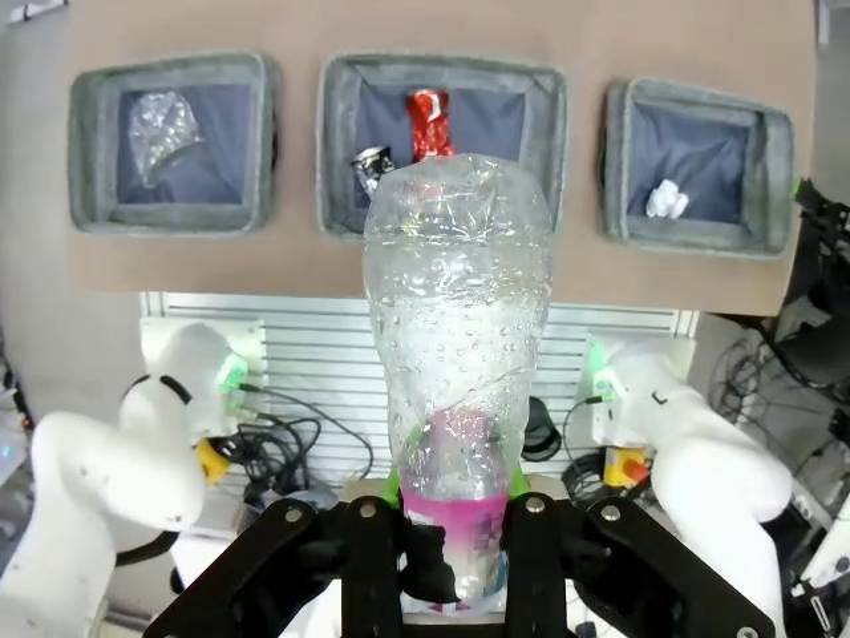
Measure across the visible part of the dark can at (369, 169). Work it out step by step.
True size ≈ 5.4 cm
Edge pixels: (359, 182), (387, 146)
Apparent size = √((387 − 359)² + (182 − 146)²) = 46 px
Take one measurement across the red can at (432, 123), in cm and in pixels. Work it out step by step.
True size ≈ 4.2 cm
Edge pixels: (412, 126), (448, 122)
Apparent size = √((448 − 412)² + (126 − 122)²) = 36 px
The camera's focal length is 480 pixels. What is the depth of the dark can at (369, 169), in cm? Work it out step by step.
Depth = focal length × true size ÷ apparent size = 480 × 5.4 ÷ 46 = 56.3 cm
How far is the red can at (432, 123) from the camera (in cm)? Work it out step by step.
Depth = focal length × true size ÷ apparent size = 480 × 4.2 ÷ 36 = 56.0 cm
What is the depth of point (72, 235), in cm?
58.7
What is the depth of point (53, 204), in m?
1.395
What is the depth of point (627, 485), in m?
0.885
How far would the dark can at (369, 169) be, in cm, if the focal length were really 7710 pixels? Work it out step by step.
Depth = focal length × true size ÷ apparent size = 7710 × 5.4 ÷ 46 = 905.1 cm
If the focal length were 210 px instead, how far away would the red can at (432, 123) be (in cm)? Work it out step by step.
Depth = focal length × true size ÷ apparent size = 210 × 4.2 ÷ 36 = 24.5 cm
